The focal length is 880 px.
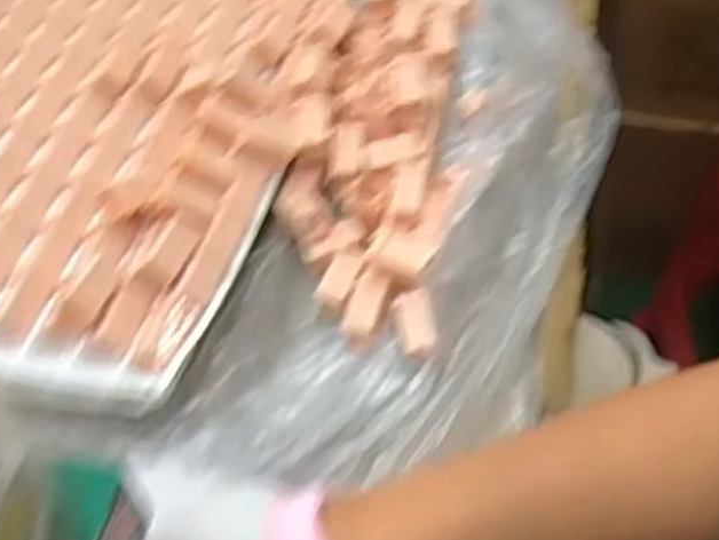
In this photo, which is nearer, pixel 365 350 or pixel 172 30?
pixel 365 350

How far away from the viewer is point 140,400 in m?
0.469

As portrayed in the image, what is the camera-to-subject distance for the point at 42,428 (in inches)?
19.08

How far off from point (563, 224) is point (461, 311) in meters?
0.079

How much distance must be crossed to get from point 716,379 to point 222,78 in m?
0.356

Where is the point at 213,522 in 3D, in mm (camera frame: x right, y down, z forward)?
(-55, 98, 346)

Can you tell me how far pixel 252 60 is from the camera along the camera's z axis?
59.2 cm

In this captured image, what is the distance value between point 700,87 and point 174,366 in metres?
0.740

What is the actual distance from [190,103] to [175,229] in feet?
0.338

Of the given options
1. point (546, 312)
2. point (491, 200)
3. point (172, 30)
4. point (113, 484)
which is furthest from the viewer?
point (172, 30)

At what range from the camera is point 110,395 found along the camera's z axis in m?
0.469

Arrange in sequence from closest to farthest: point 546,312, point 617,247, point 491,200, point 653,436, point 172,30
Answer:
point 653,436
point 546,312
point 491,200
point 172,30
point 617,247

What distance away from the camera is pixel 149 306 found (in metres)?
0.488

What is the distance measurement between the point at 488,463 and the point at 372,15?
1.294 ft

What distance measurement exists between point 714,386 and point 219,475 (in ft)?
0.692

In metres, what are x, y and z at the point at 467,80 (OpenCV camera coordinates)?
(0.077, -0.134, 0.616)

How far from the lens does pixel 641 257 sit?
1.230m

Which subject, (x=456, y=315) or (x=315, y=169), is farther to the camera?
(x=315, y=169)

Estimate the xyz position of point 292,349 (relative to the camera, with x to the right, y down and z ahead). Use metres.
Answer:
(-0.037, 0.046, 0.511)

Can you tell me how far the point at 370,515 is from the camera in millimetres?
349

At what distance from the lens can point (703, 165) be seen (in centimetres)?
105.2

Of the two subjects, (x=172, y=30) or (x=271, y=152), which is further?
(x=172, y=30)

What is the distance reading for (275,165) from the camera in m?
0.542
